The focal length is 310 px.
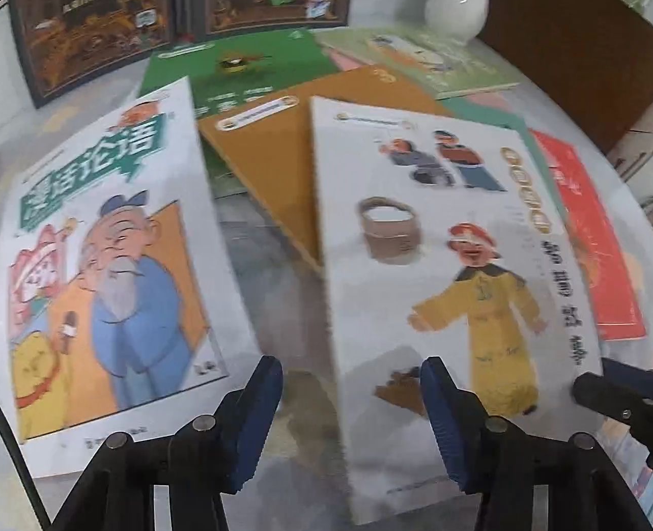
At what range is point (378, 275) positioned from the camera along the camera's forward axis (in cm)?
13.0

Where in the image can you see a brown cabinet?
(582, 55)

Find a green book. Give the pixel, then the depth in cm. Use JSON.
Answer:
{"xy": [252, 64], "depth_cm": 21.1}

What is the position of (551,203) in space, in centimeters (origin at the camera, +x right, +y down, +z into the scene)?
(15.2, -4.5, 17.2)

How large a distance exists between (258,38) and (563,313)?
33.0cm

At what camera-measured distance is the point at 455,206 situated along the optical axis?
153mm

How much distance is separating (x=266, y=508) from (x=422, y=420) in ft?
0.238

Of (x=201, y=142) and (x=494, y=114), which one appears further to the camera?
(x=494, y=114)

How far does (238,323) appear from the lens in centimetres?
11.3

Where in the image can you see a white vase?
[455, 4]

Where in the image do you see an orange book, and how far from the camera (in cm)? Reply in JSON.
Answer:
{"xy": [277, 155], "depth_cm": 15.5}

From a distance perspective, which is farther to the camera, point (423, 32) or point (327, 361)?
point (423, 32)

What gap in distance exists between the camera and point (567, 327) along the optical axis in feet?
0.432

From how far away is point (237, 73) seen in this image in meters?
0.204

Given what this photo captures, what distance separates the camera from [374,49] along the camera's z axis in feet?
0.831

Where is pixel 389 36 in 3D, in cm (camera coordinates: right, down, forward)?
(6.8, -27.2, 29.4)

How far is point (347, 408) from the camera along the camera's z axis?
105 mm

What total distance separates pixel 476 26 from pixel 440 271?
1.396ft

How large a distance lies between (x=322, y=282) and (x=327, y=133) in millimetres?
82

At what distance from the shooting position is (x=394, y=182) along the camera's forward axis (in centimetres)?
15.3

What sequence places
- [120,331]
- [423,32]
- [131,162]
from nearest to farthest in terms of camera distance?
[120,331] < [131,162] < [423,32]
